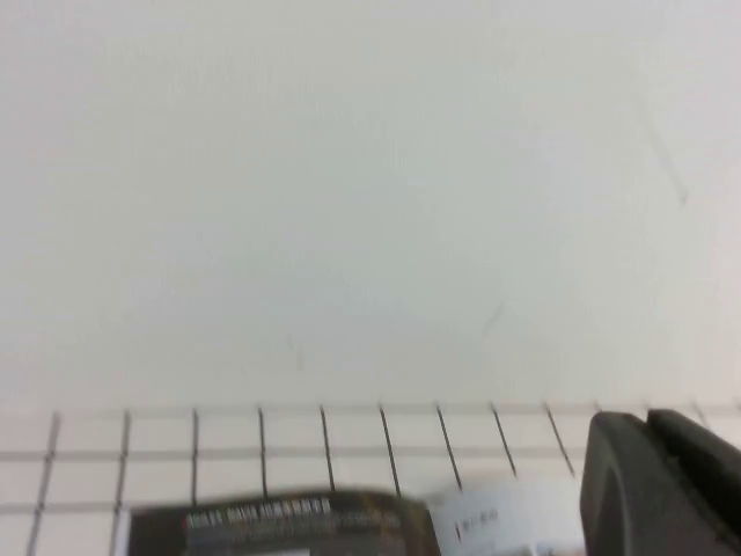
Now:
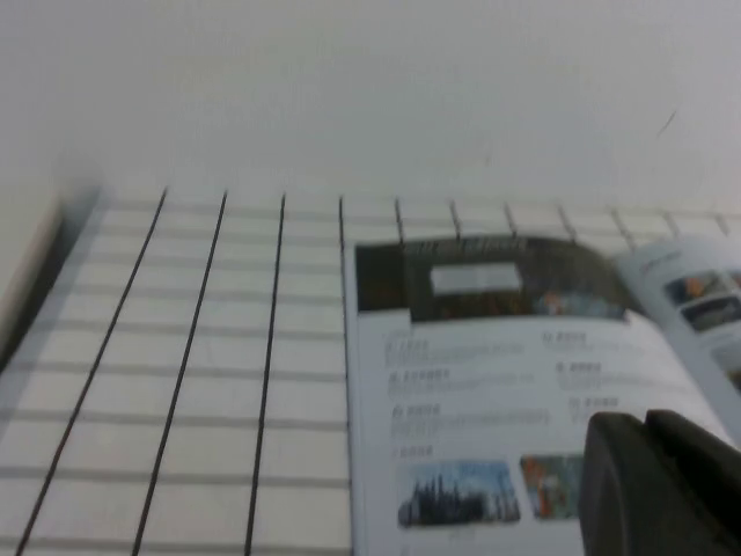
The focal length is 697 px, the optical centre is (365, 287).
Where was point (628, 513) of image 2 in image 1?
on the gripper
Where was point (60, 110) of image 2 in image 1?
out of view
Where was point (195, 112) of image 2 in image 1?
out of view
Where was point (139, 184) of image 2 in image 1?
out of view
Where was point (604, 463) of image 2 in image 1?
on the gripper
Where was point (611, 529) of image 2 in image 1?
on the gripper
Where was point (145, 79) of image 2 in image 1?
out of view
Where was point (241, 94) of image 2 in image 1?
out of view
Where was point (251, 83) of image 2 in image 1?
out of view
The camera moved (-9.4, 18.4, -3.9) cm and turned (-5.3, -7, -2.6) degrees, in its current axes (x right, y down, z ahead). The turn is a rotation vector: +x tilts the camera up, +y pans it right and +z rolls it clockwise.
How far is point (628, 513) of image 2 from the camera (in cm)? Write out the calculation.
In image 1: it moves with the camera, so can't triangulate
Estimated depth ≈ 8.2 cm
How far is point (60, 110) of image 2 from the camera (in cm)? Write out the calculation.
In image 1: out of view, so can't triangulate
Estimated depth ≈ 48.0 cm
